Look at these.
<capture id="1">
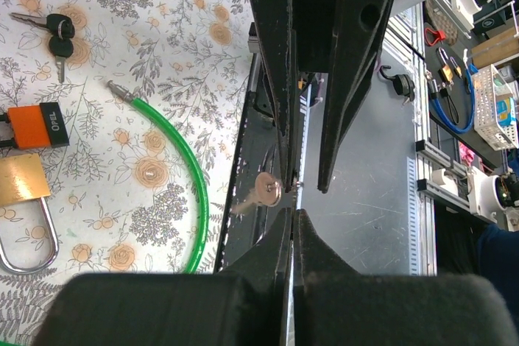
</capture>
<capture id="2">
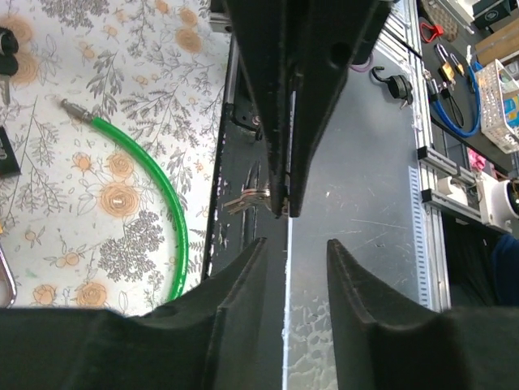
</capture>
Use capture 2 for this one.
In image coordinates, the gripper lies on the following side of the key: right.
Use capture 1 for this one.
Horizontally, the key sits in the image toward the left.
